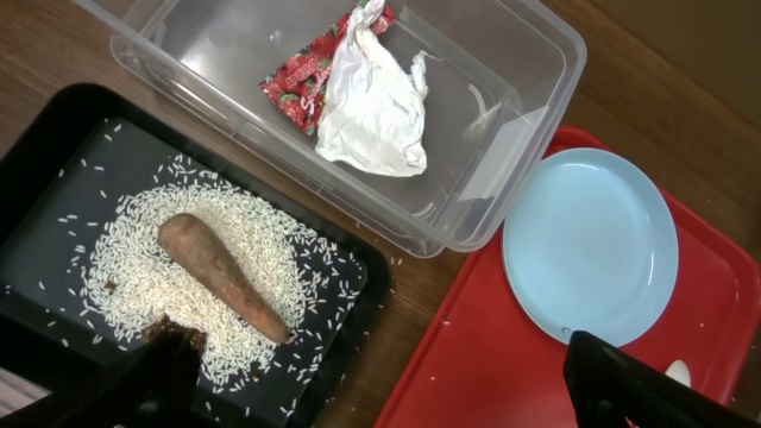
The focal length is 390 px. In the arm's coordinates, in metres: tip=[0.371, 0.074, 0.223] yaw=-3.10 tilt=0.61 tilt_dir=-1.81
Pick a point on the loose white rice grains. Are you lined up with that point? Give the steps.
Loose white rice grains: at (120, 274)
Where the gripper would land, going straight down: (326, 290)
Gap right in the picture ≈ -0.157 m
Gap up in the picture ≈ 0.014 m
Picture right, in the arm's axes = (cos(yaw), sin(yaw)) = (cos(-3.10), sin(-3.10)) = (-0.999, -0.042)
Picture up, in the arm's axes = (-sin(yaw), cos(yaw)) = (0.042, -0.999)
Move = gap right × picture right + gap up × picture up = -0.157 × (-0.999, -0.042) + 0.014 × (0.042, -0.999) = (0.157, -0.007) m
Goal = tip + move = (0.371, 0.074) + (0.157, -0.007) = (0.528, 0.067) m
Distance to move = √(0.157² + (-0.007)²) = 0.157 m
Lined up (within 0.02 m)? 0.157 ≥ 0.02, so no
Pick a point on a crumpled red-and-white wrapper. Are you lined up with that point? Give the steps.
Crumpled red-and-white wrapper: at (302, 83)
Where the gripper would land, going straight down: (326, 290)
Gap right in the picture ≈ -0.025 m
Gap up in the picture ≈ 0.168 m
Picture right, in the arm's axes = (cos(yaw), sin(yaw)) = (cos(-3.10), sin(-3.10)) = (-0.999, -0.042)
Picture up, in the arm's axes = (-sin(yaw), cos(yaw)) = (0.042, -0.999)
Move = gap right × picture right + gap up × picture up = -0.025 × (-0.999, -0.042) + 0.168 × (0.042, -0.999) = (0.032, -0.167) m
Goal = tip + move = (0.371, 0.074) + (0.032, -0.167) = (0.403, -0.093) m
Distance to move = √(0.032² + (-0.167)²) = 0.170 m
Lined up (within 0.02 m)? 0.170 ≥ 0.02, so no
